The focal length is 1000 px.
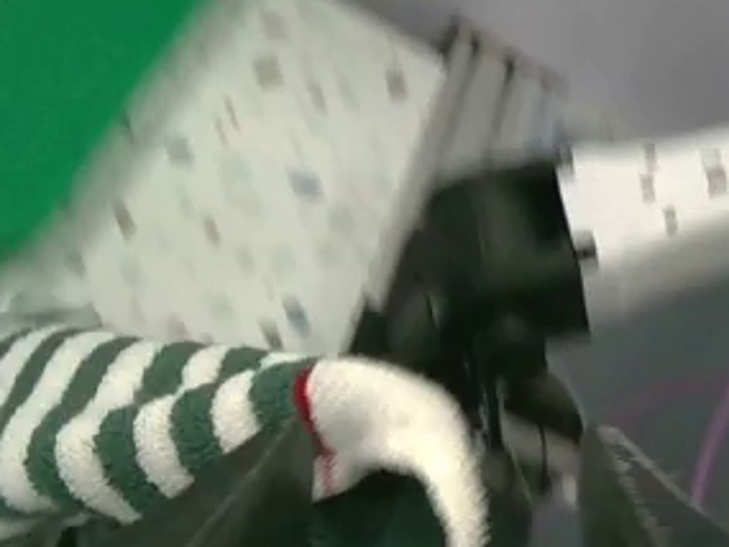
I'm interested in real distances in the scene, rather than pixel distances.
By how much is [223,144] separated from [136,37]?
0.08m

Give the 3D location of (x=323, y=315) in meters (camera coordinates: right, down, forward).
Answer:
(-0.021, 0.023, 0.544)

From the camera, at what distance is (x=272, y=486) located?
0.12 metres

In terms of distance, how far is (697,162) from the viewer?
1.343 feet

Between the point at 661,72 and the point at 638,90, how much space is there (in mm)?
23

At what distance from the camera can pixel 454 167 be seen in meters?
0.64

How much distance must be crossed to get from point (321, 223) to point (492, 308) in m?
0.18

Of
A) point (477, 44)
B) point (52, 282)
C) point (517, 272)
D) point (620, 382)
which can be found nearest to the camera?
point (517, 272)

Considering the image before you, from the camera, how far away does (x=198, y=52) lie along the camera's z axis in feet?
2.00

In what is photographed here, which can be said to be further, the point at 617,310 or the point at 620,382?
the point at 620,382

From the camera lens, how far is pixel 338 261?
1.865 feet

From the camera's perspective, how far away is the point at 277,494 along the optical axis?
126 millimetres

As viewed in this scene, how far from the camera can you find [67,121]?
1.774ft

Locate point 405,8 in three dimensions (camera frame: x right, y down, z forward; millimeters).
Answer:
(31, -192, 729)

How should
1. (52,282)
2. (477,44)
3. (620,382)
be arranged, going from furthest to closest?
(477,44) → (620,382) → (52,282)

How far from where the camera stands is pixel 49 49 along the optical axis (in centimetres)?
56.2

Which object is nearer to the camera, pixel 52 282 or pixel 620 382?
pixel 52 282

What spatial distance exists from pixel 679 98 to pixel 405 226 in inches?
10.21

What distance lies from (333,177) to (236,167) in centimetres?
5.9

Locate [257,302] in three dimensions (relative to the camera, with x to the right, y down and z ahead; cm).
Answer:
(-5.5, 1.5, 53.1)

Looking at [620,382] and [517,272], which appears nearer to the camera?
[517,272]

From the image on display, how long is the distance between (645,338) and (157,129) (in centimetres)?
33.1

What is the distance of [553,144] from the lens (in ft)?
2.30
